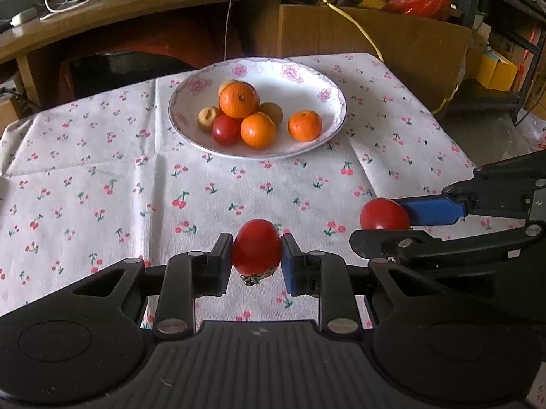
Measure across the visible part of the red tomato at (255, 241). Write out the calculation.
True span ~ 2.9 cm
Edge pixels: (253, 219), (259, 275)
Span in the image = sqrt((259 - 253)**2 + (275 - 219)**2) = 56 px
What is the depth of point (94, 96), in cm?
35.0
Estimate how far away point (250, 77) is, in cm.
34.7
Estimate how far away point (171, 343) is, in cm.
5.4
